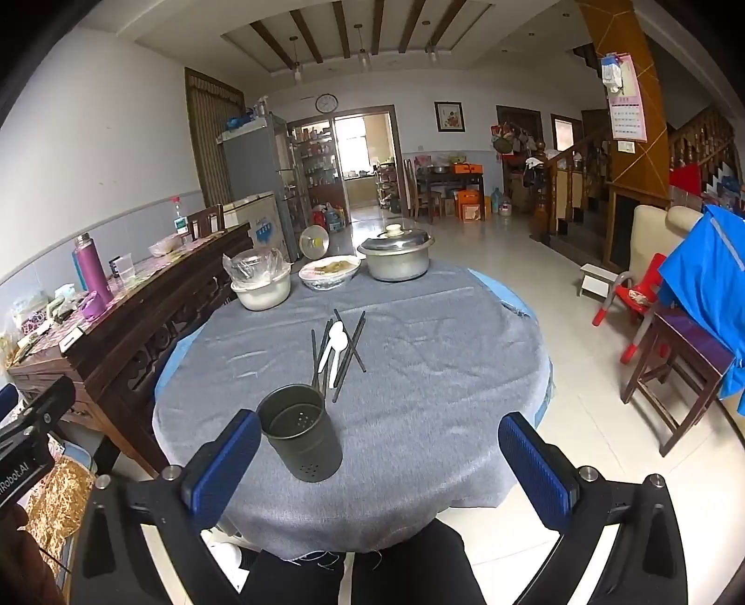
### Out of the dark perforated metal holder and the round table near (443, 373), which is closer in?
The dark perforated metal holder

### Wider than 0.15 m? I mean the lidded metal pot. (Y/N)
Y

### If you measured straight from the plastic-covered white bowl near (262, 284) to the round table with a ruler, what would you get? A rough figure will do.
Approx. 0.52 m

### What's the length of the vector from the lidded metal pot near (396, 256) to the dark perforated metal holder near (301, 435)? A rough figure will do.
Approx. 0.57 m

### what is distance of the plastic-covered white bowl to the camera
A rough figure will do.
Approx. 0.71 m

